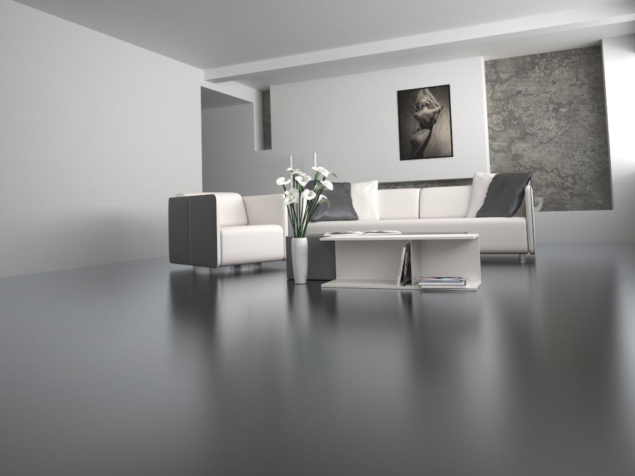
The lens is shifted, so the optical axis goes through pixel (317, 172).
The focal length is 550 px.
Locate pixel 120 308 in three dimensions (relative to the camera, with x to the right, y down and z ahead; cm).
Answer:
(-106, 73, 293)

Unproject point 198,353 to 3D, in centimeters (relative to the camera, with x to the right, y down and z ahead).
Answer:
(-42, 64, 194)

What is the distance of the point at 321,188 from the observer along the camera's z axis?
3582mm

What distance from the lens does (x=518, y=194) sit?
493cm

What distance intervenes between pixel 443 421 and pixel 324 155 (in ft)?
23.1

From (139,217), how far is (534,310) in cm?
487

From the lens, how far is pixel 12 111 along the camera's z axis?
4.93 meters

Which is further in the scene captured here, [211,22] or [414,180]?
[414,180]

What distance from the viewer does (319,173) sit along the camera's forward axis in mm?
3713

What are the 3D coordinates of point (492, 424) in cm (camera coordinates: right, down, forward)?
(39, 57, 123)

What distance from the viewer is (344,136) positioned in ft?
26.6

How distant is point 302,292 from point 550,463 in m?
2.37

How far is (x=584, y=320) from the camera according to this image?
228cm

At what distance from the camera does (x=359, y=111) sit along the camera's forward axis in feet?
26.4

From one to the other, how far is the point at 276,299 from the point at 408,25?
12.9ft

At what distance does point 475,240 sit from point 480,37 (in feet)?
11.0

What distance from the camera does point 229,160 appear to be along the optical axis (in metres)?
8.94

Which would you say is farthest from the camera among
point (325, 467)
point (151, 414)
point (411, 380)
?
point (411, 380)

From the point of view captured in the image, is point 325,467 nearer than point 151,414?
Yes

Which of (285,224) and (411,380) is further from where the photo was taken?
(285,224)

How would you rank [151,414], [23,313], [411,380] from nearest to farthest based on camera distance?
[151,414] < [411,380] < [23,313]

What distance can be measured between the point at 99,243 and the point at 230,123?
145 inches

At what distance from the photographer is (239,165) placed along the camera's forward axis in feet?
29.1
